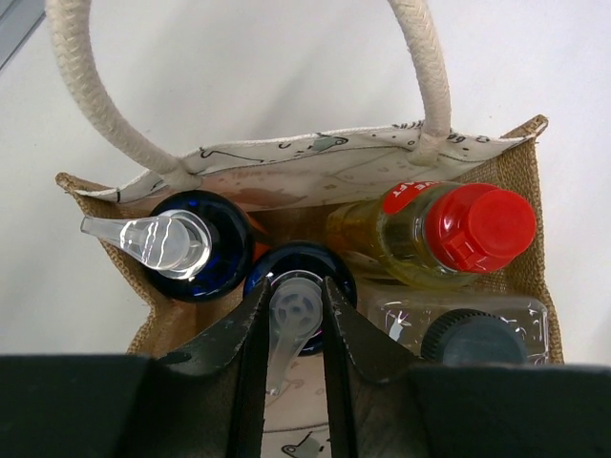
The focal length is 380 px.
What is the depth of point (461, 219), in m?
0.11
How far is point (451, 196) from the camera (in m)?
0.12
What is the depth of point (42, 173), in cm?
31.7
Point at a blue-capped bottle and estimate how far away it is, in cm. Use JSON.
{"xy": [198, 245], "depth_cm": 13.9}
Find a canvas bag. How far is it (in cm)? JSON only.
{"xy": [281, 178], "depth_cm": 21.4}
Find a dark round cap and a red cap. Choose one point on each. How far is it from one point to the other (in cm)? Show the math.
Dark round cap: pixel (465, 336), depth ≈ 13.2 cm
Red cap: pixel (480, 224), depth ≈ 11.0 cm
Difference across the image ≈ 4.0 cm
Depth difference = 13.2 - 11.0 = 2.2 cm
Total distance = √(difference across the image² + depth difference²) = √(4.0² + 2.2²) = 4.6 cm
